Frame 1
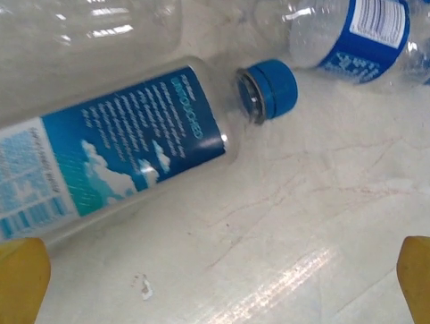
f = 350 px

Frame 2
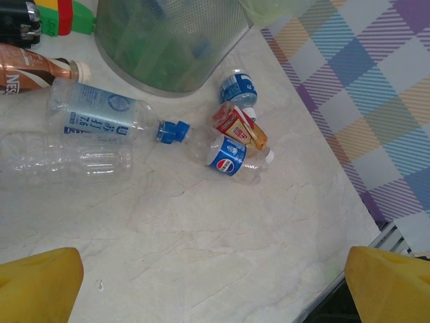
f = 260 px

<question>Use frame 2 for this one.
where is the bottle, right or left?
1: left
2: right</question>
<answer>1</answer>
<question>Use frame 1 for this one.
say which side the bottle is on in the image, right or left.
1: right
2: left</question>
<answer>2</answer>
